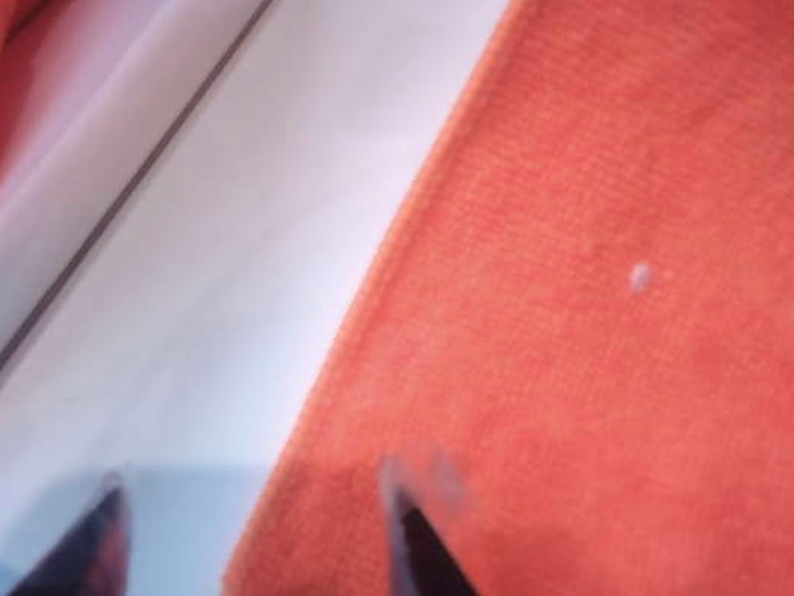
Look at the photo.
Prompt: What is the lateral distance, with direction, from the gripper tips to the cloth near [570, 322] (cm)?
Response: Right 5.9 centimetres

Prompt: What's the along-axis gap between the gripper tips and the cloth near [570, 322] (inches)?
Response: 2.0 inches

